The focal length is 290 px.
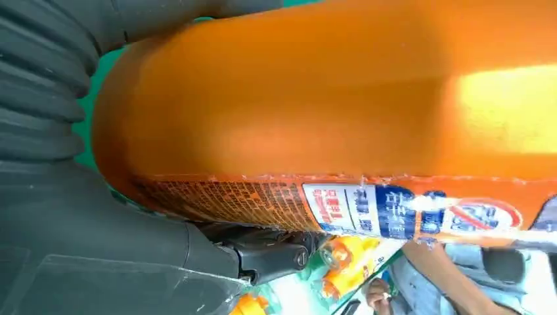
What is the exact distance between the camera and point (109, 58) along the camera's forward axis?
20.2 centimetres
